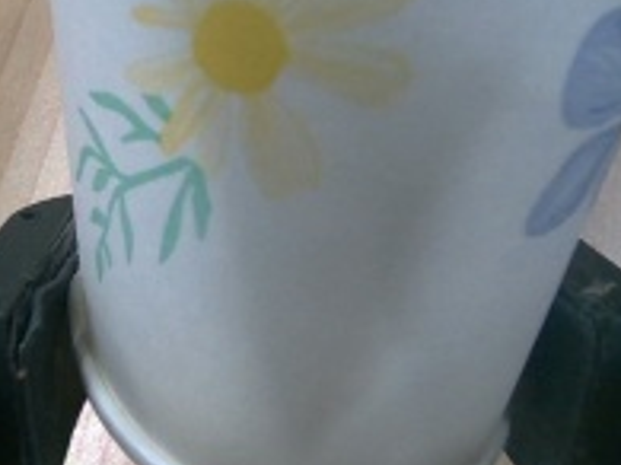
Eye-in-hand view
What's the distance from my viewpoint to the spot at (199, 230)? 0.048m
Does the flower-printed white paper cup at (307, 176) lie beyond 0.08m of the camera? No
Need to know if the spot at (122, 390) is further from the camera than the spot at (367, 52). Yes
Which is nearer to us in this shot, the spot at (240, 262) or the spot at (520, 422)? The spot at (240, 262)
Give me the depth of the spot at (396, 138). 0.044m
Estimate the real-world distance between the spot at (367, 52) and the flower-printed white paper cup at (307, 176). 0.009m
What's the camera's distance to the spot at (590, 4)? 0.042m
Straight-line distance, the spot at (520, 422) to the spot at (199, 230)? 0.045m
